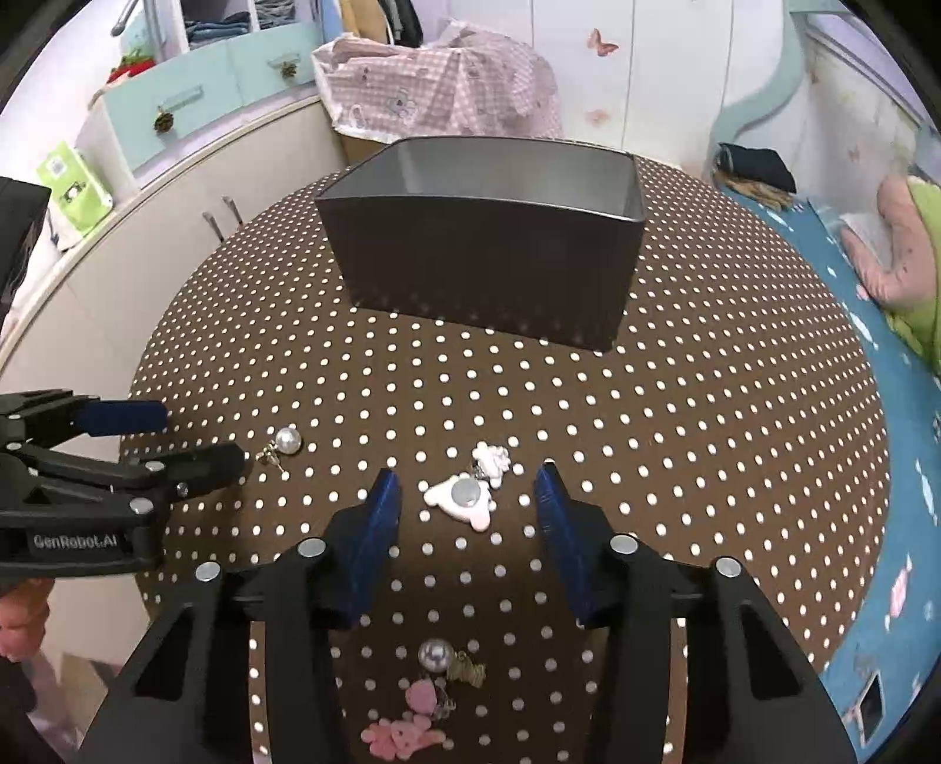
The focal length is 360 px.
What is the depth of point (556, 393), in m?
0.148
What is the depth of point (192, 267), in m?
0.613
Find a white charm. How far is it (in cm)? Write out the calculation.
Pixel: (462, 497)
Endpoints: (437, 483), (489, 511)
Size in the image = √((489 - 437)² + (511 - 483)²) = 59 px
True size ≈ 2.0 cm
Distance from the camera = focal length × true size / size in the image = 360 × 2.0 / 59 = 12.2 cm
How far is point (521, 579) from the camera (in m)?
0.107
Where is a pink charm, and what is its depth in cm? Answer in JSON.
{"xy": [419, 696], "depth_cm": 8.0}
